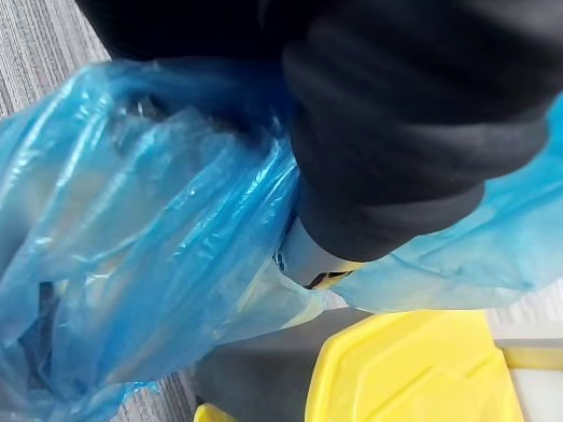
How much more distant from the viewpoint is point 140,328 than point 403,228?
by 2.6 centimetres
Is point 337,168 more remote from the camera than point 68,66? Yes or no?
no
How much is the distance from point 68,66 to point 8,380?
Best guess: 67.0 centimetres.
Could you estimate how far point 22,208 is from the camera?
The camera is 10.2 centimetres from point 22,208.
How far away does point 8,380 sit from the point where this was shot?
About 10.7 centimetres from the camera.
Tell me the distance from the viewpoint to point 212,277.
The camera is 10.1 centimetres from point 212,277.
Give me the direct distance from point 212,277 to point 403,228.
Roughly 5.8 centimetres.
